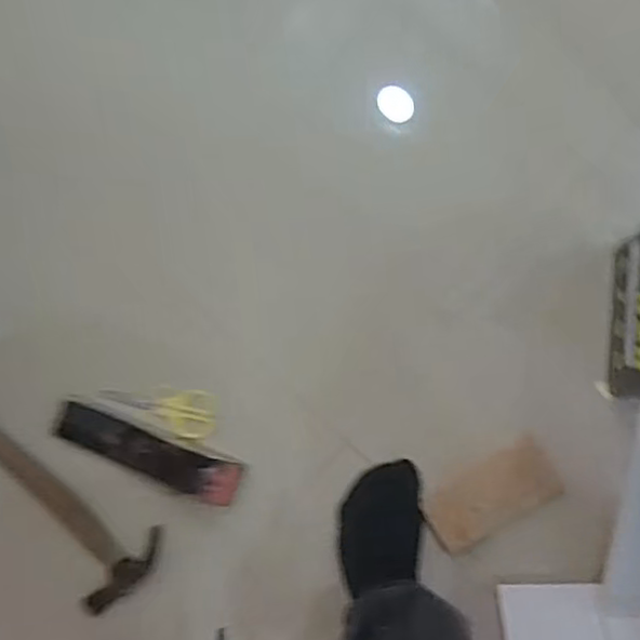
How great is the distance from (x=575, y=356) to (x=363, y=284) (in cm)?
23.7

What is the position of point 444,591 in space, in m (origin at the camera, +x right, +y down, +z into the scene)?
(0.131, 0.285, 0.705)

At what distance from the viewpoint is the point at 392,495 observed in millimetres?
734

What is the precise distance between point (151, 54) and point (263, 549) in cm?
105.5

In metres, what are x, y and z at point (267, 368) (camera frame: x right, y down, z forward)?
(-0.056, 0.055, 0.782)

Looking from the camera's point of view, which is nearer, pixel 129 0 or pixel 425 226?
pixel 425 226

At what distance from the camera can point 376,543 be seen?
2.391 ft

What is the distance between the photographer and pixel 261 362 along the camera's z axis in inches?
30.87

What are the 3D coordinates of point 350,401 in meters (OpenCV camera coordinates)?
(0.034, 0.089, 0.754)

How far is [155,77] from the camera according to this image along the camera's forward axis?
1461 mm

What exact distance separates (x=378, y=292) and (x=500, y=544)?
0.975 feet

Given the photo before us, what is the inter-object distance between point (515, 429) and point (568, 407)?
6.1cm

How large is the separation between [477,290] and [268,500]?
317mm

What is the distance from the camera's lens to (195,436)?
0.766 meters

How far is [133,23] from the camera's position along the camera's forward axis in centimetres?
143.9

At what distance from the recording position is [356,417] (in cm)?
75.1

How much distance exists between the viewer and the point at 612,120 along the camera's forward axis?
0.729 meters

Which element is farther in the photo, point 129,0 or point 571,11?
point 129,0

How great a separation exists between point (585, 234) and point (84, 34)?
1.038 metres

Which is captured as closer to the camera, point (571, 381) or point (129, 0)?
point (571, 381)

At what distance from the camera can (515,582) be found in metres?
0.706
